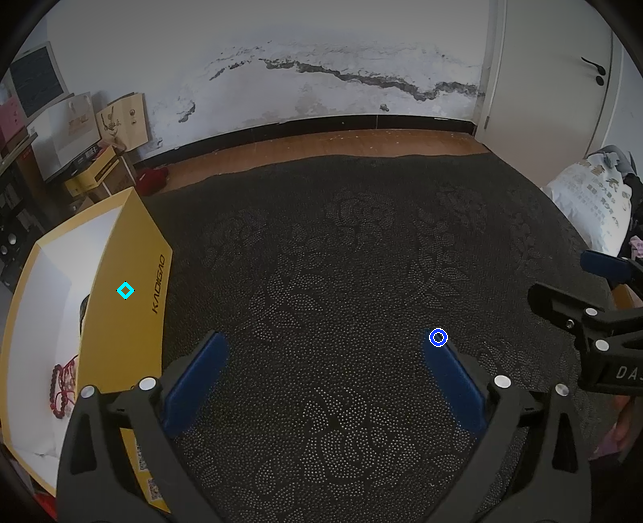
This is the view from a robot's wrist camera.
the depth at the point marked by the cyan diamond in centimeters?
16.0
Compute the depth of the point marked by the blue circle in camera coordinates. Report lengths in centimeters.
9.2
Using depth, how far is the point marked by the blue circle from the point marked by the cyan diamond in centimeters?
22.9
